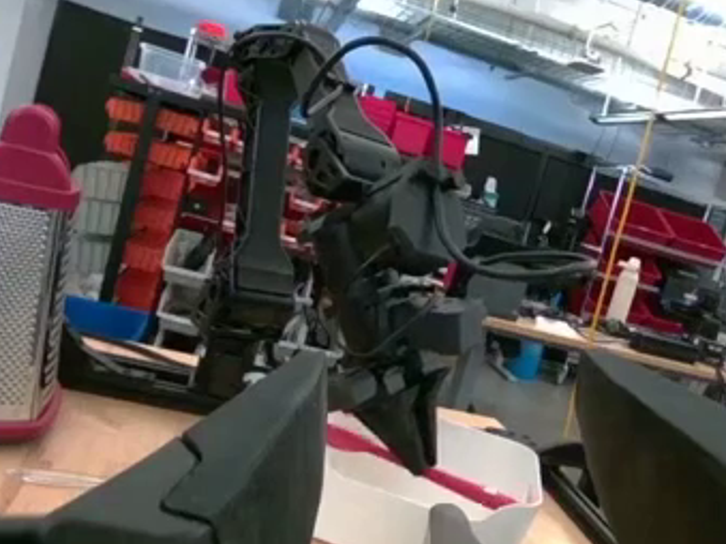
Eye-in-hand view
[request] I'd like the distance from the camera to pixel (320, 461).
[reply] Pixel (320, 461) has a depth from the camera of 0.10 meters.
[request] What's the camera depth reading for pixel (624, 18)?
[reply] Along the camera's viewing axis, pixel (624, 18) is 4.64 meters out.
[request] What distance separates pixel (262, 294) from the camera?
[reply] Looking through the camera, pixel (262, 294) is about 0.68 meters away.
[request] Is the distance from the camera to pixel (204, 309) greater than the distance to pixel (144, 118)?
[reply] Nope.
